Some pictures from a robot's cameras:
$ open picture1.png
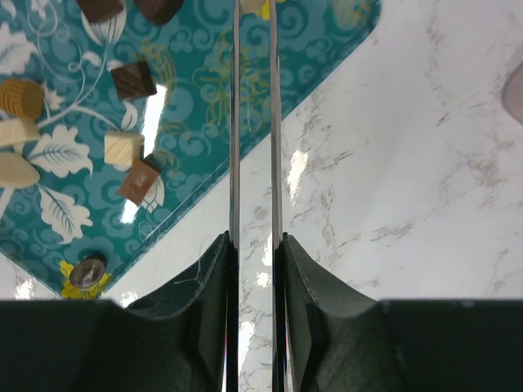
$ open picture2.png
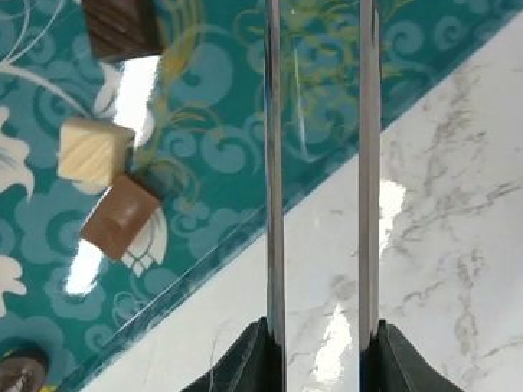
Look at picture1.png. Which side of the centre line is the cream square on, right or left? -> left
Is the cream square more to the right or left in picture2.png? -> left
